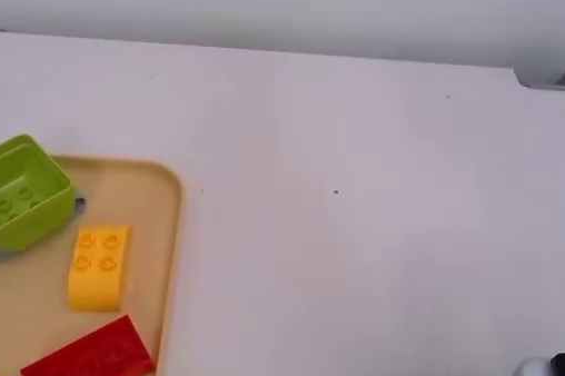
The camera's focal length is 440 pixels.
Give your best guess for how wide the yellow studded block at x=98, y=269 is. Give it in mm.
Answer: 34 millimeters
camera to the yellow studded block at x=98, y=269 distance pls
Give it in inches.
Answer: 10.7 inches
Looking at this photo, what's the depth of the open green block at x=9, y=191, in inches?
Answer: 11.8 inches
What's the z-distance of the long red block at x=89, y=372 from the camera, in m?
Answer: 0.237 meters
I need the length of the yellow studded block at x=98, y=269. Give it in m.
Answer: 0.057 meters
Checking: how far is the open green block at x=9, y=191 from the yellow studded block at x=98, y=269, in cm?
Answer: 9.2 centimeters
